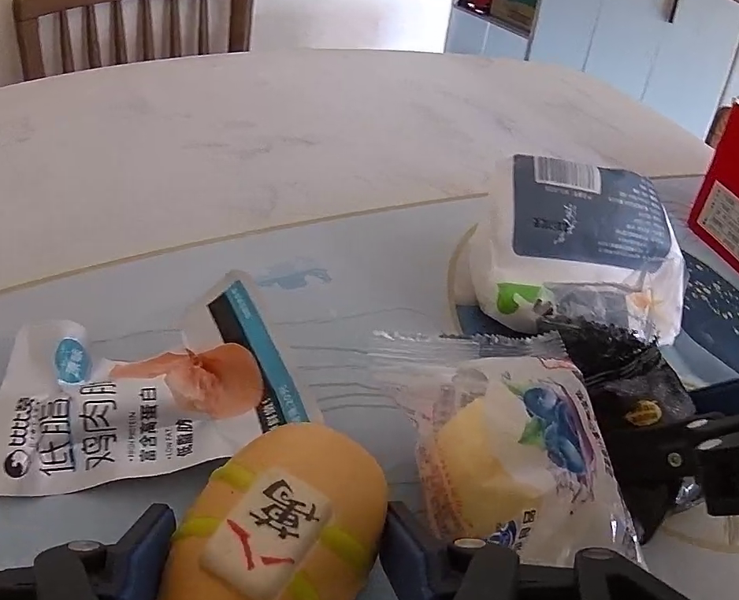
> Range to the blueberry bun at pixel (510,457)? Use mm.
approx. 152 mm
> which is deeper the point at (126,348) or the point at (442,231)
the point at (442,231)
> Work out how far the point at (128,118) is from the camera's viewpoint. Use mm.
approx. 381 mm
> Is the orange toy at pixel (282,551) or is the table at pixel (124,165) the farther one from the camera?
the table
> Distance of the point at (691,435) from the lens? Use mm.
approx. 162 mm
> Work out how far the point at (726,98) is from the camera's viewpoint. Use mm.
approx. 1811 mm
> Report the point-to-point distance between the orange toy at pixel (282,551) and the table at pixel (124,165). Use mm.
approx. 284 mm
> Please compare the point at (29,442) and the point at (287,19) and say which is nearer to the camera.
the point at (29,442)
